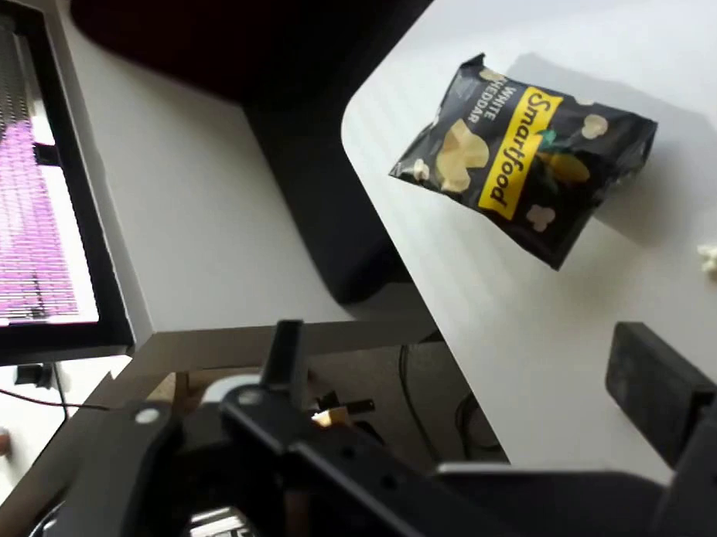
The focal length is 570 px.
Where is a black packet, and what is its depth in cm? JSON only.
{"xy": [525, 151], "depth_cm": 39.4}
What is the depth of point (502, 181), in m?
0.403
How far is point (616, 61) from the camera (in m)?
0.418
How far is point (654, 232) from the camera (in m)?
0.402
